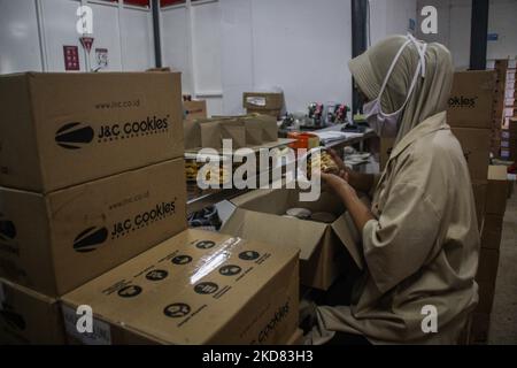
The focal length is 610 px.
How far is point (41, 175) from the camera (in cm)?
108.3
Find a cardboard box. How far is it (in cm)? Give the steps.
Location: (193, 294)
Endpoints: (64, 308), (296, 283)
Size in pixels = sqrt((296 - 64)**2 + (308 - 283)**2) = 233 px
True size ~ 43.6 cm
Depth = focal length * true size / size in pixels = 610 * 43.6 / 233 = 114.1 cm
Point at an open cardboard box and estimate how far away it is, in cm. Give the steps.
Location: (298, 231)
Endpoints: (231, 200), (361, 260)
Size in pixels = sqrt((361 - 231)**2 + (260 - 200)**2) = 143 px
True size ~ 34.2 cm
Depth = focal length * true size / size in pixels = 610 * 34.2 / 143 = 145.9 cm
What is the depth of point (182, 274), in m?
1.18
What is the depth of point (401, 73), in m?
1.41
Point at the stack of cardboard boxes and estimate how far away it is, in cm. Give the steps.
Location: (483, 179)
Endpoints: (473, 71), (485, 340)
Size in pixels = sqrt((485 - 473)**2 + (340 - 71)**2) = 269 px
True size ~ 94.0 cm
Depth = focal length * true size / size in pixels = 610 * 94.0 / 269 = 213.2 cm
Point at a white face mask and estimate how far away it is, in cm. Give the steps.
Location: (376, 106)
Endpoints: (376, 132), (418, 43)
Size in pixels = sqrt((418 - 376)**2 + (132 - 43)**2) = 98 px
True size ~ 24.3 cm
Depth = focal length * true size / size in pixels = 610 * 24.3 / 98 = 151.3 cm
